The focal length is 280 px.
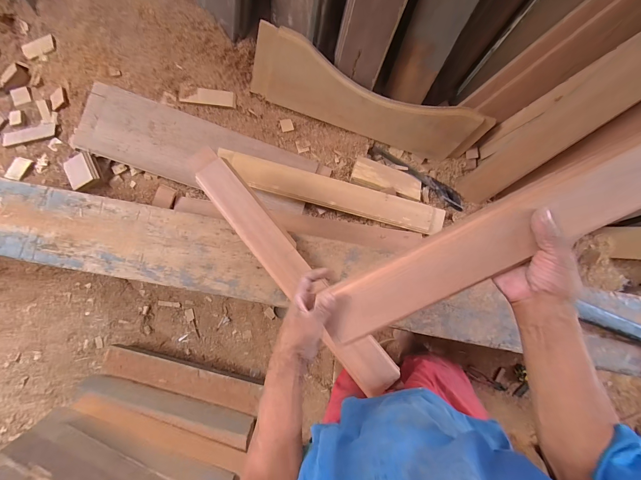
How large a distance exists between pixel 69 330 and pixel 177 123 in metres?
1.143

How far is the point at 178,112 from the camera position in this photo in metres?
0.838

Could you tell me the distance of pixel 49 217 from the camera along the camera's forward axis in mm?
670

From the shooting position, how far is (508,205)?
14.14 inches

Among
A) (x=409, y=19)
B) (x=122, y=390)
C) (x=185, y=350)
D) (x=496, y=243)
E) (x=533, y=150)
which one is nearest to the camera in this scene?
(x=496, y=243)

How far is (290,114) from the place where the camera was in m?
0.889

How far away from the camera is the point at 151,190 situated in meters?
0.853

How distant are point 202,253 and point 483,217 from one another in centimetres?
57.9

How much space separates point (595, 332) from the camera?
2.137 feet

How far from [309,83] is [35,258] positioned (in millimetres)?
808

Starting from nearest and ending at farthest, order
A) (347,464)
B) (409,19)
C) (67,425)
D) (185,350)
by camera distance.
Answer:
(347,464), (409,19), (67,425), (185,350)

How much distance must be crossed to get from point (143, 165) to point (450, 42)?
2.946ft

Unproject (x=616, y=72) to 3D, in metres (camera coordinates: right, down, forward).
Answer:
(0.628, -0.356, 0.594)

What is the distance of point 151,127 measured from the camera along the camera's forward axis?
825 mm

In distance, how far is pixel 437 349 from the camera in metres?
1.245

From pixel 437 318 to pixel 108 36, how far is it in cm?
117.2

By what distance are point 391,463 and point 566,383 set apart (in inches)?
9.02

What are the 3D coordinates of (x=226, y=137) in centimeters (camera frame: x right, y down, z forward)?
(-28.5, -31.1, 84.8)

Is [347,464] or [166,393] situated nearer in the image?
[347,464]

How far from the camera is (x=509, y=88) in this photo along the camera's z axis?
77.6 centimetres

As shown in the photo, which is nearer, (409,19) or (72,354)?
(409,19)

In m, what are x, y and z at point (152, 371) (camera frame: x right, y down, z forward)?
(-0.675, 0.529, 1.124)

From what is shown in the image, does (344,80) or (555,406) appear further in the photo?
(344,80)
